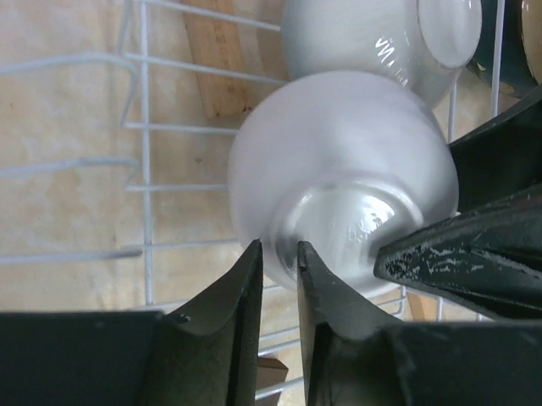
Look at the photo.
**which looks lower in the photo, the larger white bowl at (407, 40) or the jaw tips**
The jaw tips.

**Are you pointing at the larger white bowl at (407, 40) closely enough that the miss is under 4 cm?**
No.

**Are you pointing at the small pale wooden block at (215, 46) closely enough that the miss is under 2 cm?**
No.

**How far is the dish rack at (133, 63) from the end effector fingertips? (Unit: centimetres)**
12.9

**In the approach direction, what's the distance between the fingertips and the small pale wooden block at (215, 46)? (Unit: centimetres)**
11.3

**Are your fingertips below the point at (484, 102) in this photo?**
Yes.

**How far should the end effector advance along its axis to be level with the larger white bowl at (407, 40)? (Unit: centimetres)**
9.2

